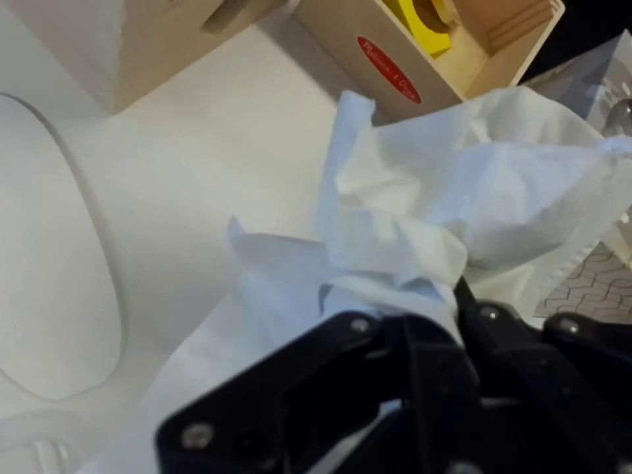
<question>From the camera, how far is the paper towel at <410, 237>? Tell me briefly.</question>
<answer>13.6 centimeters from the camera.</answer>
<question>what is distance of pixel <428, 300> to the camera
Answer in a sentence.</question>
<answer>It's about 13.2 centimeters away.</answer>
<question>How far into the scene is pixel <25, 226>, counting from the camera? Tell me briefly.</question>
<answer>Close to 23.2 centimeters.</answer>
